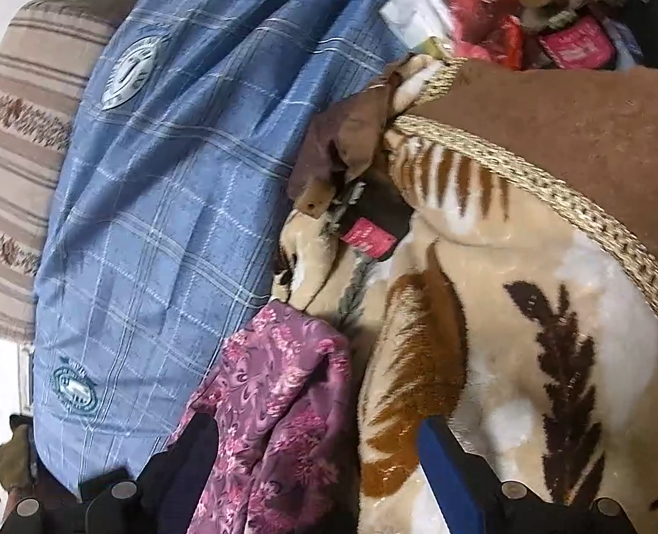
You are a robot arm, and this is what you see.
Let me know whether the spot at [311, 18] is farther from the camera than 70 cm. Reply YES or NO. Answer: NO
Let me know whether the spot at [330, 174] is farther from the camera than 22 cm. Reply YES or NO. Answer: YES
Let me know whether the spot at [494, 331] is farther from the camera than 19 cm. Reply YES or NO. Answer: NO
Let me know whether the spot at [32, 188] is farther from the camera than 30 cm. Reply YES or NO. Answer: YES
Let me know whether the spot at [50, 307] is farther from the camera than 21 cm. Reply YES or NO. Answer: YES
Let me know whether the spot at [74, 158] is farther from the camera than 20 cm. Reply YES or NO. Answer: YES
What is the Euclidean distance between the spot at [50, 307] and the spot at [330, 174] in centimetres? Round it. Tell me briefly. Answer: The Euclidean distance from the spot at [50, 307] to the spot at [330, 174] measures 57 cm.
